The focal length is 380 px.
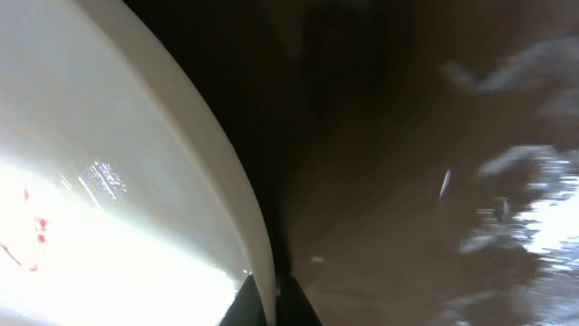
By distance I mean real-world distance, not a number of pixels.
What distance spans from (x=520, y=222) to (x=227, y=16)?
0.067 meters

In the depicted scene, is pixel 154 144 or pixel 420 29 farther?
pixel 154 144

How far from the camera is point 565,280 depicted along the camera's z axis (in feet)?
0.254

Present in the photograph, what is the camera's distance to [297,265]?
0.097 m

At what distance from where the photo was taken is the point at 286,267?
9.9 cm

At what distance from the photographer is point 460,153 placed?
0.227ft

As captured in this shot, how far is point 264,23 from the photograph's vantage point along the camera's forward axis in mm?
66

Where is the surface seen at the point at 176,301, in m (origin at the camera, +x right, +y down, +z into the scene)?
(-0.036, 0.044, 0.119)

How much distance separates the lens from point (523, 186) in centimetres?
6.9

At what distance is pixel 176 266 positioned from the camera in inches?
4.31

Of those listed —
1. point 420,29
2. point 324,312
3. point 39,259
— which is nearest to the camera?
point 420,29

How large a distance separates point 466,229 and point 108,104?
83 mm

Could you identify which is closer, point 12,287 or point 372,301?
point 372,301

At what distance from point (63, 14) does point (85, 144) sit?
0.109 feet

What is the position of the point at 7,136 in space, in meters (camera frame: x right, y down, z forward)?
(-0.080, -0.008, 0.102)

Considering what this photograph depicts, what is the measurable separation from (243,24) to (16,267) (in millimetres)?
137

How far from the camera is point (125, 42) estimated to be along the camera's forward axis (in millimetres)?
74

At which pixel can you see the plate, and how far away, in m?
(43,204), 0.115 m
